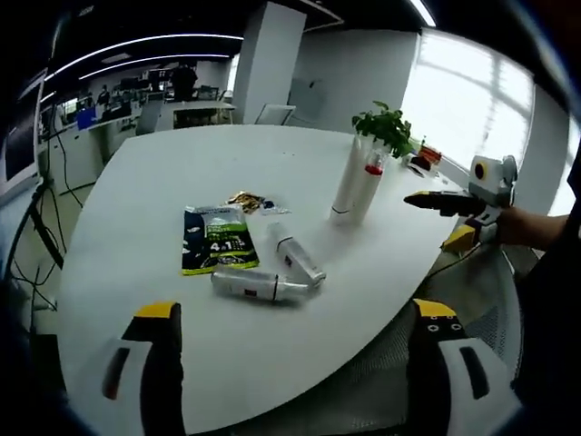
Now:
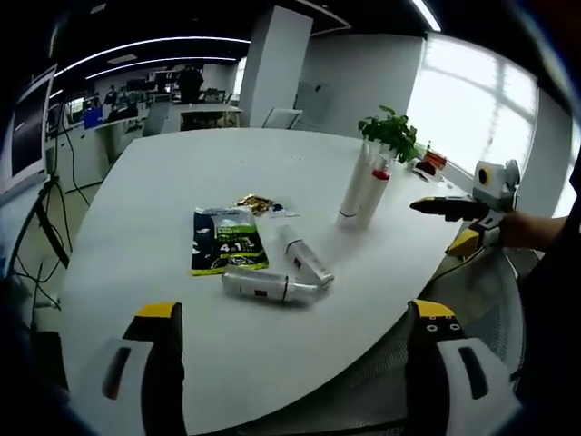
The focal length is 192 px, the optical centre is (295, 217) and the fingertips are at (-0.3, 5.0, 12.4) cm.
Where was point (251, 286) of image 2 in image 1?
[241, 285]
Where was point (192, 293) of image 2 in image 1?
[184, 293]
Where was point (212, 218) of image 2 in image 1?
[203, 217]
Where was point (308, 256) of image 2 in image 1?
[299, 254]
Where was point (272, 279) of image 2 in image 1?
[262, 279]
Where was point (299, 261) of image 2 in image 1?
[290, 259]
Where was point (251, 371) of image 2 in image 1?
[243, 372]
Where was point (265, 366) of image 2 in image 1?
[257, 366]
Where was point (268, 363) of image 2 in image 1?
[260, 363]
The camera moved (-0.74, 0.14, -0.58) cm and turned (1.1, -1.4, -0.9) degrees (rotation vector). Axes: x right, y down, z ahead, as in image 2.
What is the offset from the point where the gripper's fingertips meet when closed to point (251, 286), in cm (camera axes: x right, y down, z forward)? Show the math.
Same point in image 1: (241, 285)
Lens distortion: small
With the camera's turn undone = (241, 285) rotated by (-1.1, 1.4, 0.9) degrees = (245, 288)
Parallax in x = 245 − 251 = -6 px, too small to triangulate
Estimated depth ≈ 22.6 cm
Right of the camera ≈ -5.4 cm
Down from the camera ≈ 8.6 cm
From the fingertips = (right, down, depth) − fingertips = (-5.4, 8.6, 22.6) − (-0.3, 5.0, 12.4) = (-5.1, 3.6, 10.2) cm
Between the fingers? no
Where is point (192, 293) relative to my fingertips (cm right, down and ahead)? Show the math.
Same point in image 1: (184, 293)
Lens distortion: too large to triangulate
Estimated depth ≈ 21.7 cm
Right of the camera ≈ -13.7 cm
Down from the camera ≈ 10.2 cm
From the fingertips = (right, down, depth) − fingertips = (-13.7, 10.2, 21.7) − (-0.3, 5.0, 12.4) = (-13.4, 5.2, 9.3) cm
Between the fingers? no
